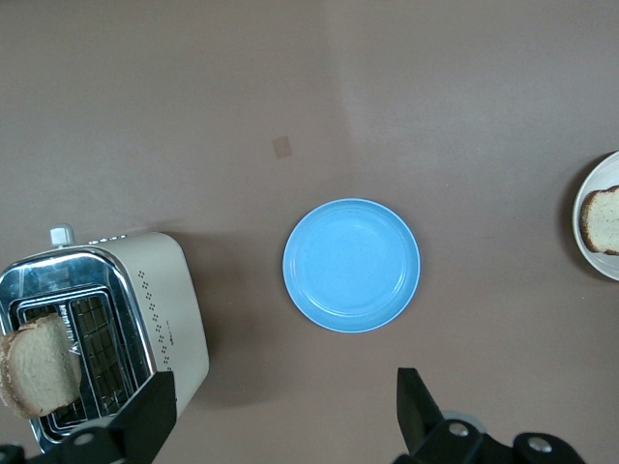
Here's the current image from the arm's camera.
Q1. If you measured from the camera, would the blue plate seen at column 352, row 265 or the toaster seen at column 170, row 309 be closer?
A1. the toaster

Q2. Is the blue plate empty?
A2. Yes, it's empty.

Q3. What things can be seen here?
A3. A toaster, two slices of bread, a blue plate, a white plate, and black gripper fingers.

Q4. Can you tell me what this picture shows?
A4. A robot gripper is over a plain surface with a white and silver toaster holding a slice of bread, an empty blue plate, and a white plate with bread at the right edge.

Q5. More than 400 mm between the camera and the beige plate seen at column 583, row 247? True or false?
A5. true

